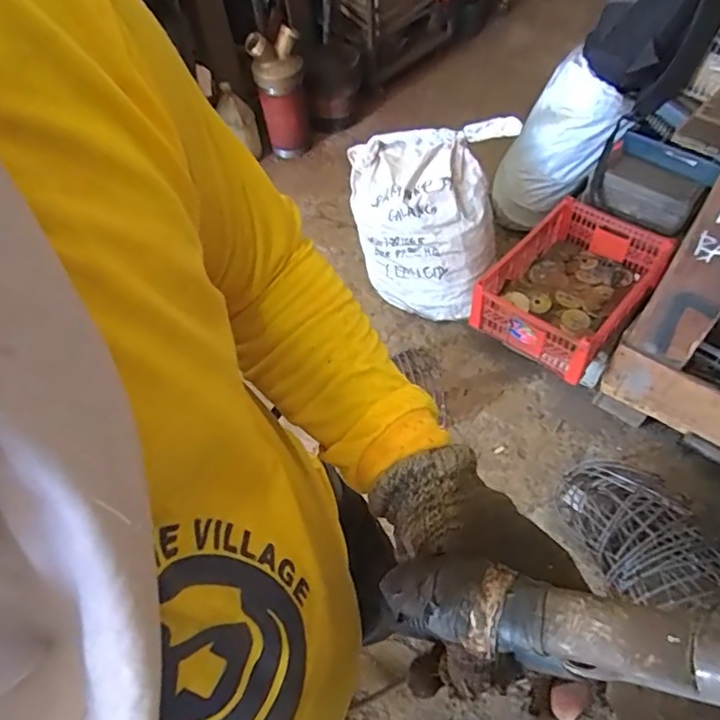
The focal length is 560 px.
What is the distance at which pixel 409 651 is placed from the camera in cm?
116.6

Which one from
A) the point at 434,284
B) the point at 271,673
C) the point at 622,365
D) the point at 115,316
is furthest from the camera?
the point at 434,284

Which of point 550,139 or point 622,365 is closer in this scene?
point 622,365

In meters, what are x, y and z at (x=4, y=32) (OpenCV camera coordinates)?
(-0.109, -0.100, 0.171)

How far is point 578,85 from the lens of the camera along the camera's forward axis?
144.4 centimetres

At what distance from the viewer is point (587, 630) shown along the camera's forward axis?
20.1 cm

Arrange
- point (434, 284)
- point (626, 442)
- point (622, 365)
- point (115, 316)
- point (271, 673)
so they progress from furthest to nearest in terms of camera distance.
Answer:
point (434, 284), point (626, 442), point (622, 365), point (271, 673), point (115, 316)

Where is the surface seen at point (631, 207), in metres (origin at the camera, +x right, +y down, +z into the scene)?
(0.709, -0.398, 1.461)

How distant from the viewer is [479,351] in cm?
159.5

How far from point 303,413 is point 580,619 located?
0.207 metres

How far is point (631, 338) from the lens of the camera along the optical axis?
4.083ft

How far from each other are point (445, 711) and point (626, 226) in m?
1.213

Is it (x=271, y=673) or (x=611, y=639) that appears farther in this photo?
(x=271, y=673)

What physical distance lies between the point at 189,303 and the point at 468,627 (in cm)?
17.3

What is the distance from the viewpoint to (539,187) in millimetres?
1624

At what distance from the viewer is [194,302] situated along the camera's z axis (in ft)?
0.742

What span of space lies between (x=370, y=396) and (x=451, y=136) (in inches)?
49.18

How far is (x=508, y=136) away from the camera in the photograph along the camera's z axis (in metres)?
1.375

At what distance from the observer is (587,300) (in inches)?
57.34

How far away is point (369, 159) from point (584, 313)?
27.62 inches

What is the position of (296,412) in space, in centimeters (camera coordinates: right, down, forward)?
(-4.2, 3.4, 36.8)

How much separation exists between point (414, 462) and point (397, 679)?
1.026 metres

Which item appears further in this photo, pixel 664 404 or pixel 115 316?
pixel 664 404
